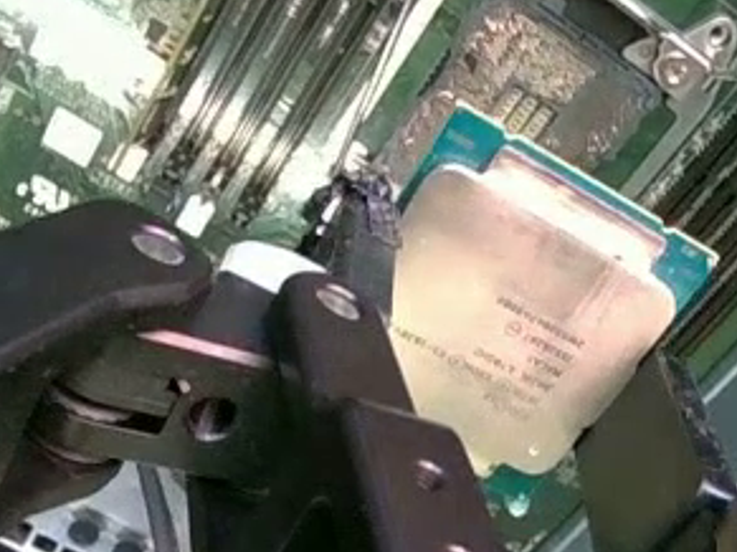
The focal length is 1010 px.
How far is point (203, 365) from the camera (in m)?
0.10
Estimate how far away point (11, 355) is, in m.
0.08
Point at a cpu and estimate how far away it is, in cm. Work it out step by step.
Pixel: (528, 305)
Edges: (400, 241), (628, 378)
Size in the image = sqrt((628 - 400)^2 + (378 - 241)^2) = 266 px
Real size: about 4.2 cm
Distance from the camera = focal length * real size / size in the image = 1010 * 4.2 / 266 = 15.9 cm
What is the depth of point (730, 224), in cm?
27.2
